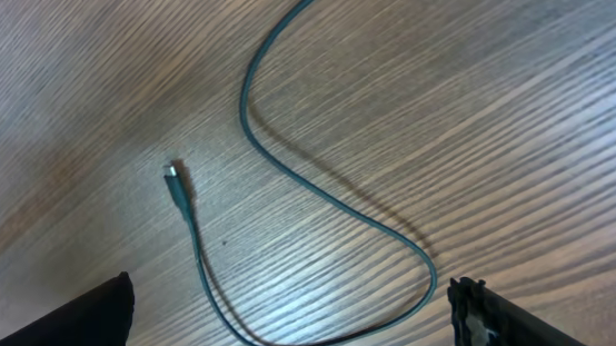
The camera sees pixel <235, 12> at a depth of 0.19 m.
Between pixel <29, 219> and pixel <341, 79>, the nearer to the camera turns out to be pixel <341, 79>.
A string stretched from pixel <460, 329> to pixel <341, 79> would measure 0.14 m.
The z-distance from the camera to pixel <460, 329> is 0.09 m.
Relative to the camera, pixel <221, 270> is deeper than pixel <142, 124> by 0.04 m.
The distance between the lens and pixel <524, 187> is 0.22 m.
